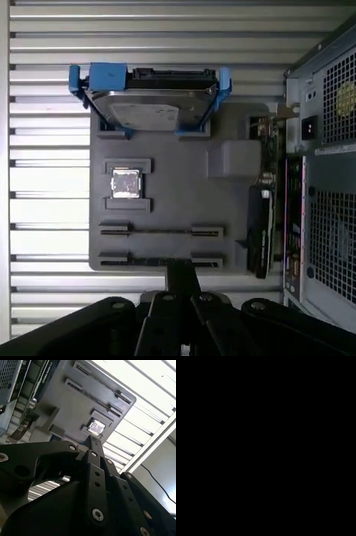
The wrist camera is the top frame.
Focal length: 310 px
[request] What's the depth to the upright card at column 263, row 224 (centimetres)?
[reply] 30.3 centimetres.
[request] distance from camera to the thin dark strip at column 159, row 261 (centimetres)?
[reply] 36.3 centimetres.
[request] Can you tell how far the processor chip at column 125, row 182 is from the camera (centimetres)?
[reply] 35.2 centimetres.
